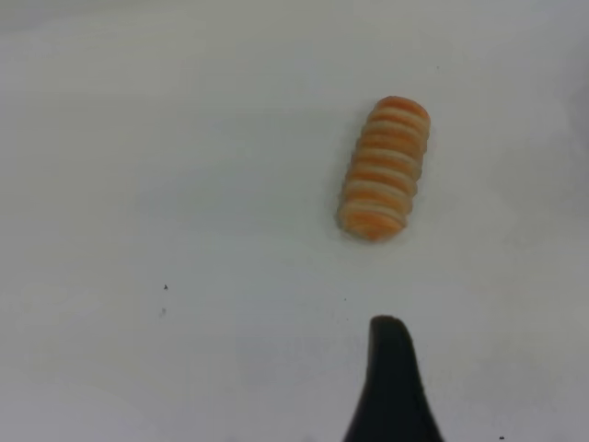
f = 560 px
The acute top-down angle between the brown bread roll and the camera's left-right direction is 72°.
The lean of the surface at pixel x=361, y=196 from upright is 67°.
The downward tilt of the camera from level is 65°.
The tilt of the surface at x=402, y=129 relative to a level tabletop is 6°.
